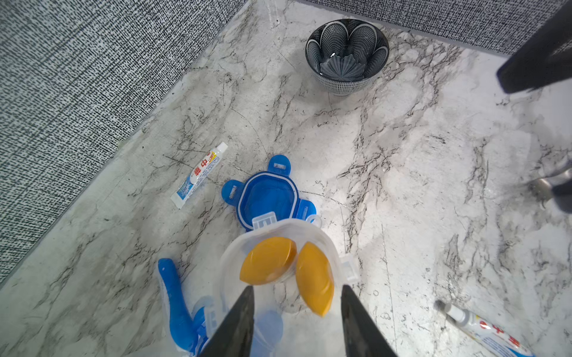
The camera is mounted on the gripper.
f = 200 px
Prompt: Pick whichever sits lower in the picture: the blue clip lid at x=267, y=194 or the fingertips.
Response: In the picture, the fingertips appear lower than the blue clip lid at x=267, y=194.

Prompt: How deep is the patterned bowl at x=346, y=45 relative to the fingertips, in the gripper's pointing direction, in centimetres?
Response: Approximately 30.6 cm.

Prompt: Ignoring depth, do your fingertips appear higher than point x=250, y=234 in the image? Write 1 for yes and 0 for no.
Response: 0.

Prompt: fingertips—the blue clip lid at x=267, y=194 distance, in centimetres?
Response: About 18.0 cm straight-line.

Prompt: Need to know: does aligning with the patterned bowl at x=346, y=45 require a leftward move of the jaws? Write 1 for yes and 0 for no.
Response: 0

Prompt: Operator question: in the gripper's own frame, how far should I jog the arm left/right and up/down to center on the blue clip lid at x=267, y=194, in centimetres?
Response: The gripper should go 3.4 cm to the left and 4.7 cm down.

